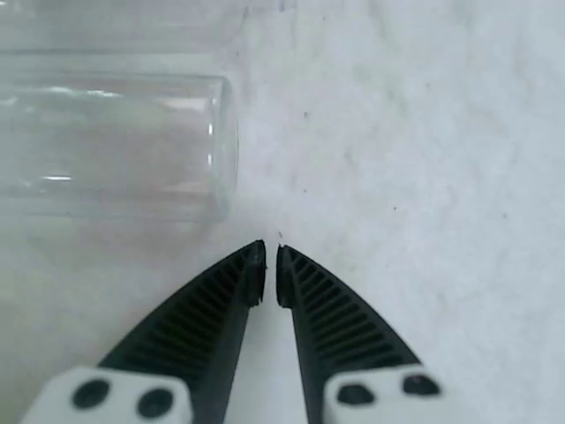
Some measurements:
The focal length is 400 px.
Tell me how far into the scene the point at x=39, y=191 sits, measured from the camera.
0.142 meters or so.
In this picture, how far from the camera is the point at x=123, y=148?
It's roughly 0.142 meters from the lens.
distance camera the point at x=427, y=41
The point at x=427, y=41 sits about 0.151 meters away.
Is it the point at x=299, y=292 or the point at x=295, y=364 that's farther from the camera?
I'd go with the point at x=295, y=364.
